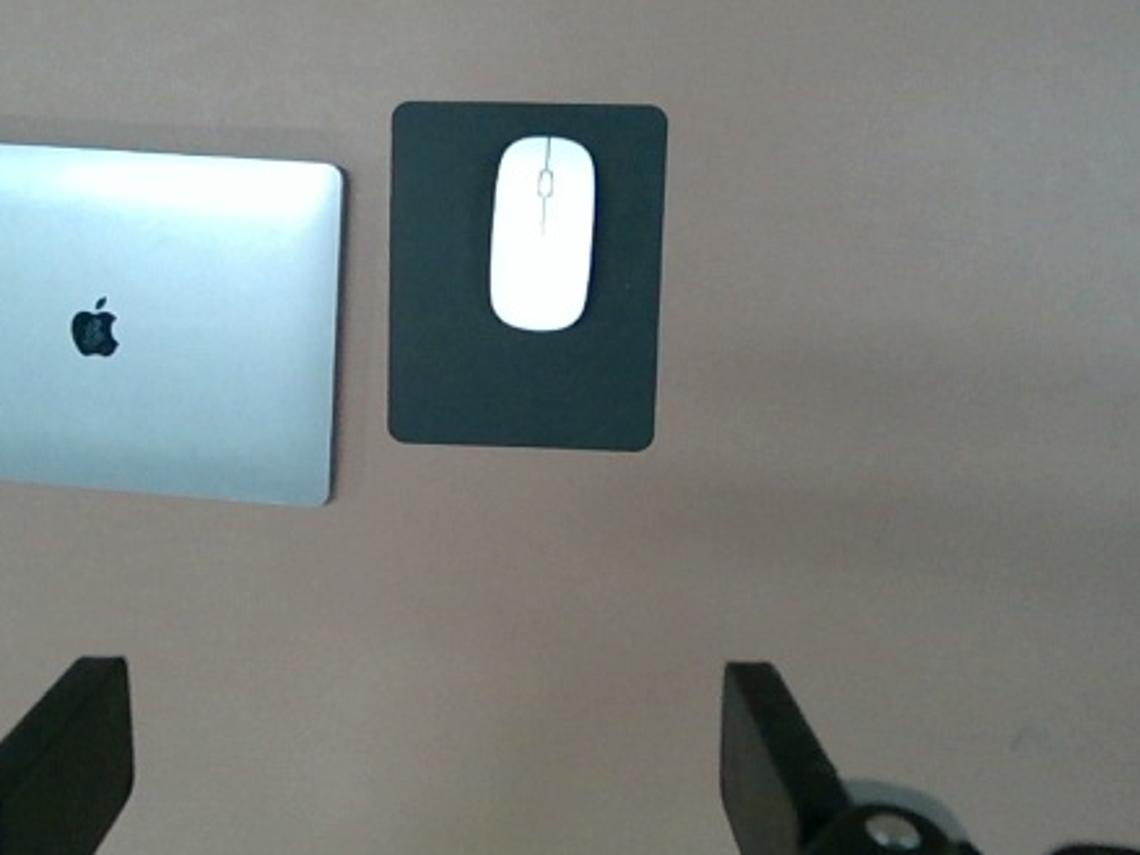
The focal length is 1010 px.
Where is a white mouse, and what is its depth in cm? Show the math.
Pixel: (541, 237)
Opposite edges: (536, 331), (548, 139)
Apparent size = √((548 − 536)² + (331 − 139)²) = 192 px
Physical size ≈ 11.4 cm
Distance from the camera = focal length × physical size / apparent size = 1010 × 11.4 / 192 = 60.0 cm
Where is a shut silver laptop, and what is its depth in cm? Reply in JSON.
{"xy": [97, 326], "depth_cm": 62.7}
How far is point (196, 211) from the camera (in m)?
0.613
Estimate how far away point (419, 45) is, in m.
0.598
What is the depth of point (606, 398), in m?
0.619
